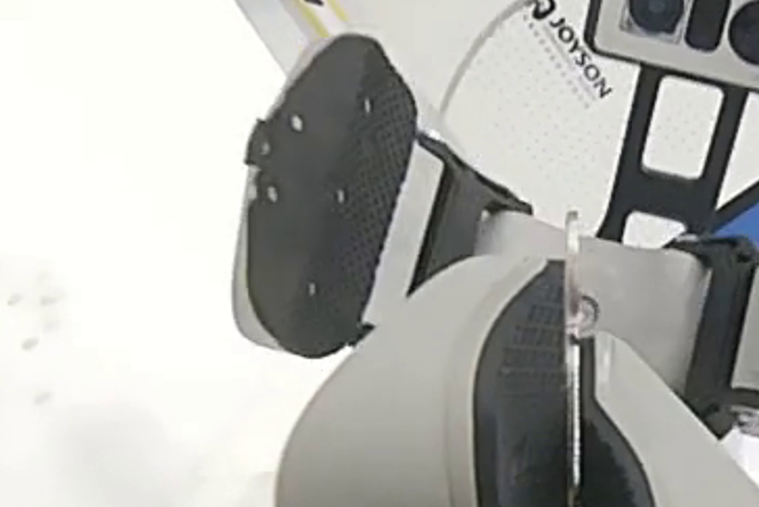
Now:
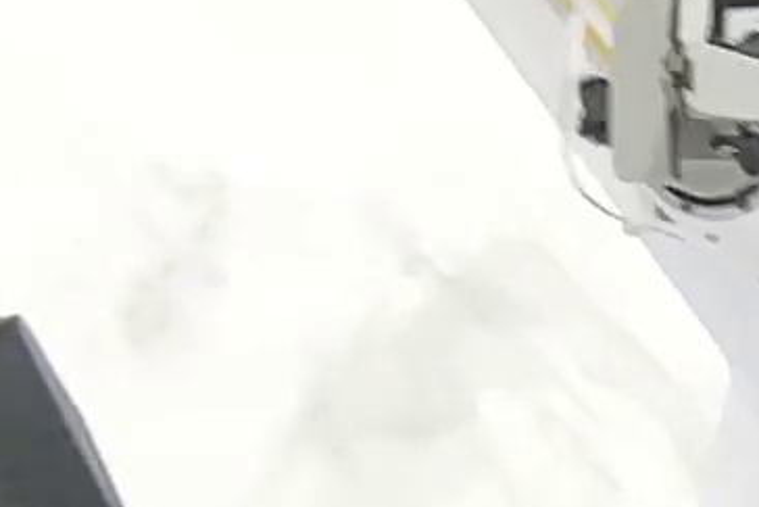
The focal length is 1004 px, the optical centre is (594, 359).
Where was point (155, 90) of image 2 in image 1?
out of view
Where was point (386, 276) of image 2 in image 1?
[241, 406]
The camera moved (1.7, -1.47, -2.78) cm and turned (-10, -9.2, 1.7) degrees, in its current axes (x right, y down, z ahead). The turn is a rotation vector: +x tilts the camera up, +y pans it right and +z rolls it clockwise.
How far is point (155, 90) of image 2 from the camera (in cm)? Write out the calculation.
In image 1: out of view, so can't triangulate
Depth ≈ 42.2 cm
